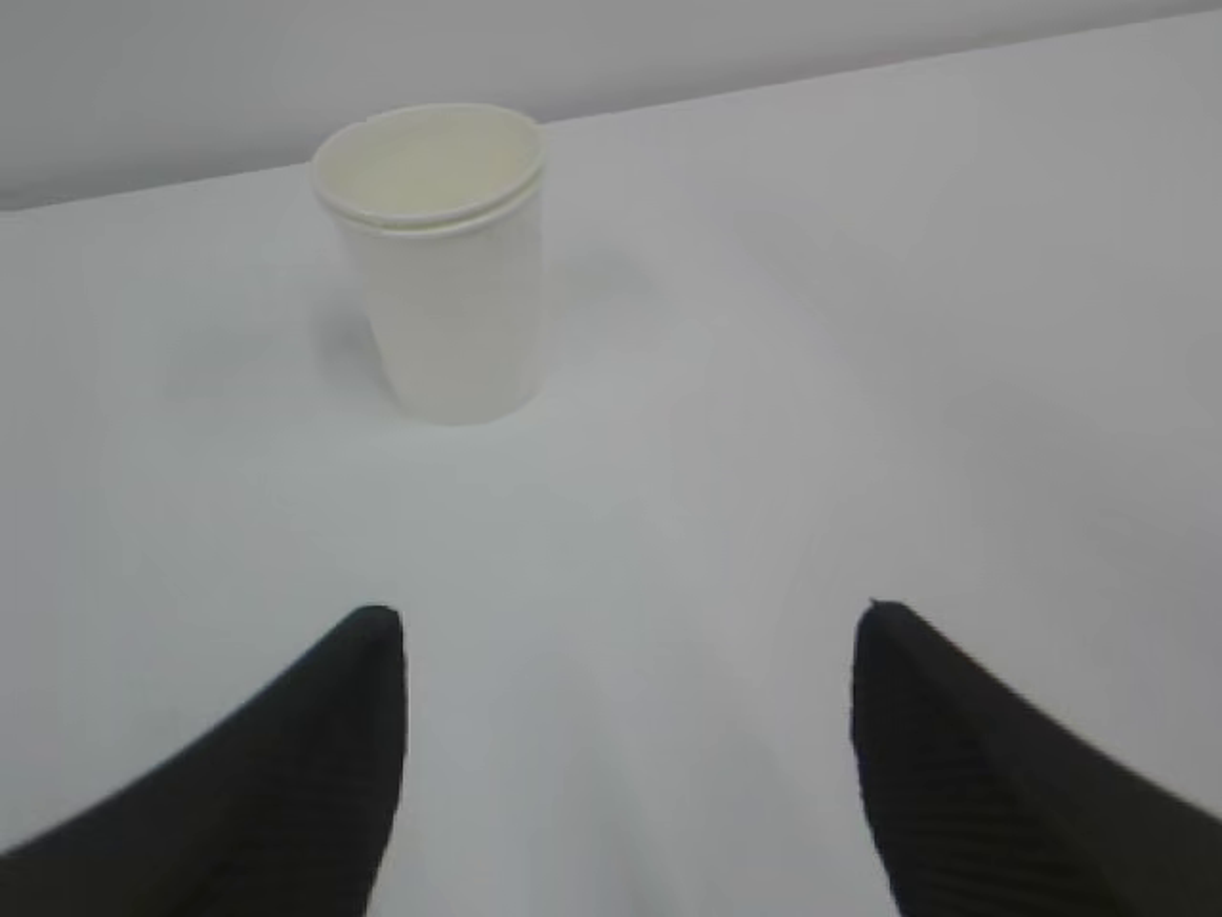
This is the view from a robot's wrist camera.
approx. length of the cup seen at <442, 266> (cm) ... 10.2
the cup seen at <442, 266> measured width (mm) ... 57
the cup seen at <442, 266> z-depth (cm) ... 26.8
